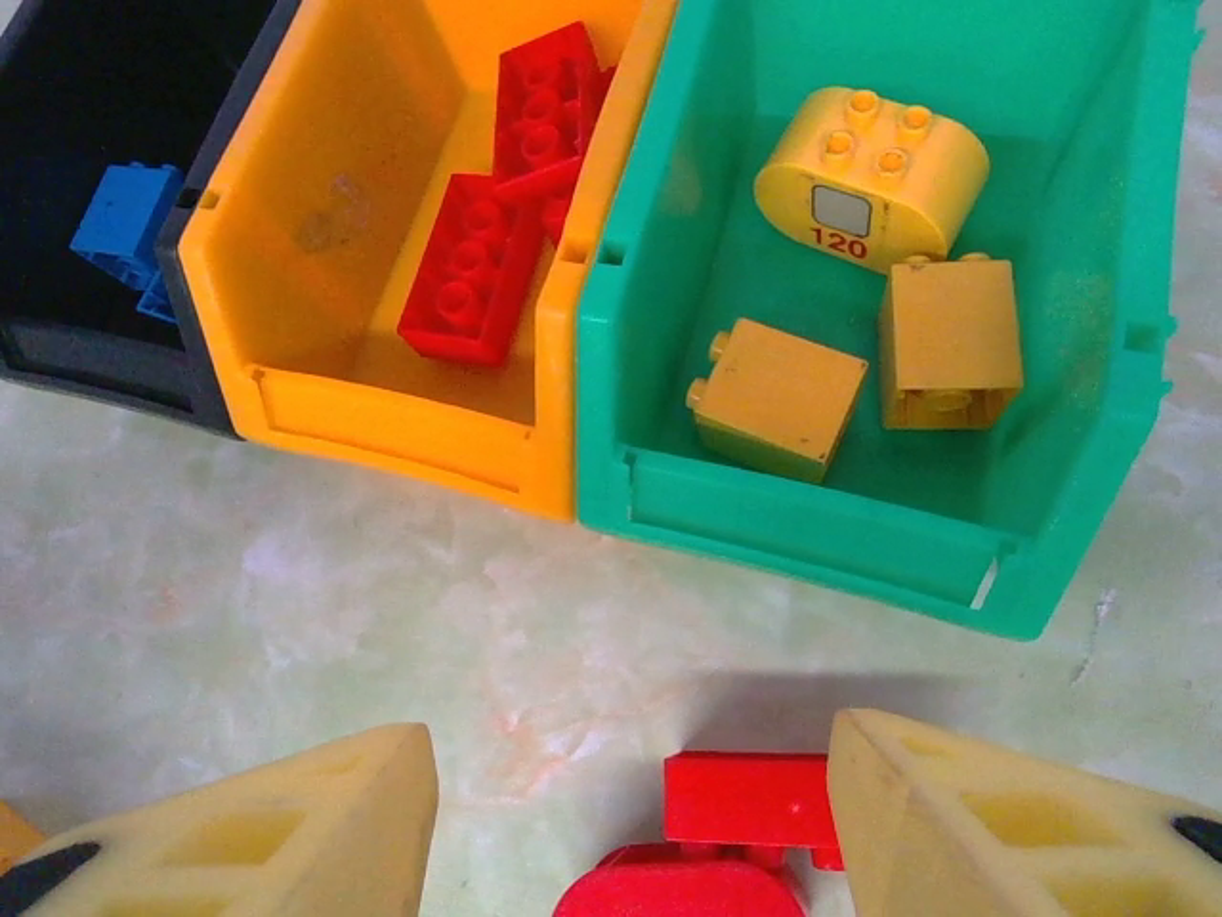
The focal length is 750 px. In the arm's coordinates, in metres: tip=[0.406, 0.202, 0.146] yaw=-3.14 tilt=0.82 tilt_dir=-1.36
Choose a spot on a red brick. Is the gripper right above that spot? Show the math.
Red brick: pixel (745, 791)
Spot straight below the gripper: (722, 745)
Gap right in the picture ≈ 0.006 m
Gap up in the picture ≈ -0.011 m
Picture right, in the arm's axes = (cos(yaw), sin(yaw)) = (cos(-3.14), sin(-3.14)) = (-1.000, -0.002)
Picture up, in the arm's axes = (-sin(yaw), cos(yaw)) = (0.002, -1.000)
Move = gap right × picture right + gap up × picture up = 0.006 × (-1.000, -0.002) + (-0.011) × (0.002, -1.000) = (-0.006, 0.011) m
Goal = tip + move = (0.406, 0.202) + (-0.006, 0.011) = (0.400, 0.213) m
Length of the move = √((-0.006)² + 0.011²) = 0.013 m
Lined up (within 0.02 m)? 0.013 < 0.02, so yes
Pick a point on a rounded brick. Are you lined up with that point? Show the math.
Rounded brick: pixel (869, 182)
Spot straight below the gripper: (722, 745)
Gap right in the picture ≈ 0.055 m
Gap up in the picture ≈ 0.149 m
Picture right, in the arm's axes = (cos(yaw), sin(yaw)) = (cos(-3.14), sin(-3.14)) = (-1.000, -0.002)
Picture up, in the arm's axes = (-sin(yaw), cos(yaw)) = (0.002, -1.000)
Move = gap right × picture right + gap up × picture up = 0.055 × (-1.000, -0.002) + 0.149 × (0.002, -1.000) = (-0.055, -0.149) m
Goal = tip + move = (0.406, 0.202) + (-0.055, -0.149) = (0.351, 0.053) m
Length of the move = √((-0.055)² + (-0.149)²) = 0.159 m
Lined up (within 0.02 m)? 0.159 ≥ 0.02, so no
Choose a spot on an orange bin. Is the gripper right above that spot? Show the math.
Orange bin: pixel (384, 409)
Spot straight below the gripper: (722, 745)
Gap right in the picture ≈ -0.089 m
Gap up in the picture ≈ 0.094 m
Picture right, in the arm's axes = (cos(yaw), sin(yaw)) = (cos(-3.14), sin(-3.14)) = (-1.000, -0.002)
Picture up, in the arm's axes = (-sin(yaw), cos(yaw)) = (0.002, -1.000)
Move = gap right × picture right + gap up × picture up = -0.089 × (-1.000, -0.002) + 0.094 × (0.002, -1.000) = (0.089, -0.094) m
Goal = tip + move = (0.406, 0.202) + (0.089, -0.094) = (0.495, 0.108) m
Length of the move = √(0.089² + (-0.094)²) = 0.129 m
Lined up (within 0.02 m)? 0.129 ≥ 0.02, so no
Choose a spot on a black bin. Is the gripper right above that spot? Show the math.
Black bin: pixel (58, 344)
Spot straight below the gripper: (722, 745)
Gap right in the picture ≈ -0.220 m
Gap up in the picture ≈ 0.134 m
Picture right, in the arm's axes = (cos(yaw), sin(yaw)) = (cos(-3.14), sin(-3.14)) = (-1.000, -0.002)
Picture up, in the arm's axes = (-sin(yaw), cos(yaw)) = (0.002, -1.000)
Move = gap right × picture right + gap up × picture up = -0.220 × (-1.000, -0.002) + 0.134 × (0.002, -1.000) = (0.220, -0.134) m
Goal = tip + move = (0.406, 0.202) + (0.220, -0.134) = (0.626, 0.068) m
Length of the move = √(0.220² + (-0.134)²) = 0.258 m
Lined up (within 0.02 m)? 0.258 ≥ 0.02, so no
